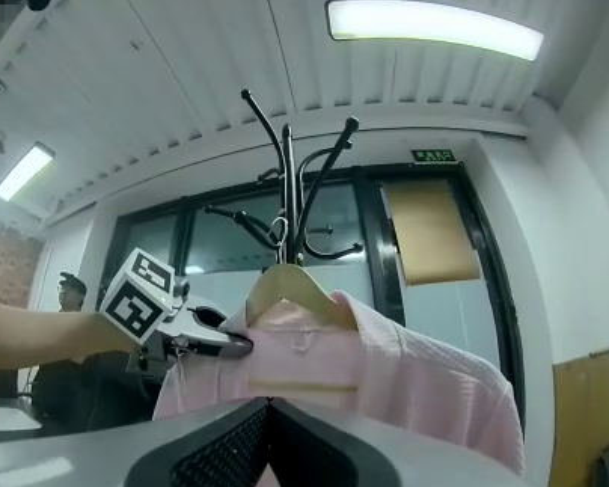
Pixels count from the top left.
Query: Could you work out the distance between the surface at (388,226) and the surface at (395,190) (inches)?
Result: ~14.0 in
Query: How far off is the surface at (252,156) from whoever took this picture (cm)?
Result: I'd say 182.3 cm.
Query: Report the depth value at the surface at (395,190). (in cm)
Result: I'd say 182.2 cm.
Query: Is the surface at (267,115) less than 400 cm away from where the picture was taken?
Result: yes
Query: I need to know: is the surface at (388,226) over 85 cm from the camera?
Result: yes
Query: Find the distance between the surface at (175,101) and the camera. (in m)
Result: It's roughly 1.514 m from the lens.
